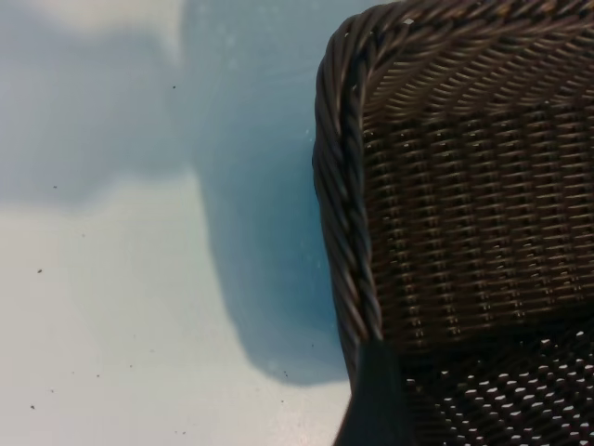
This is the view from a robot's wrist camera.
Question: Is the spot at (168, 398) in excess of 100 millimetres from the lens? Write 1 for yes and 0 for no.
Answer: 1

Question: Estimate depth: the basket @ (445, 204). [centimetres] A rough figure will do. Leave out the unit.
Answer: 16

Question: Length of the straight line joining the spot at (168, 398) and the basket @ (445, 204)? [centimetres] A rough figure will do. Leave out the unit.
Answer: 11

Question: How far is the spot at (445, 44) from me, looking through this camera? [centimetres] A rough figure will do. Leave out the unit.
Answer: 12

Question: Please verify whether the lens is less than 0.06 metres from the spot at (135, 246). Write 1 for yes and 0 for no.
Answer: 0

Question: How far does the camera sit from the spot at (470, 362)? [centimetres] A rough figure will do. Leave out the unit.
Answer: 16

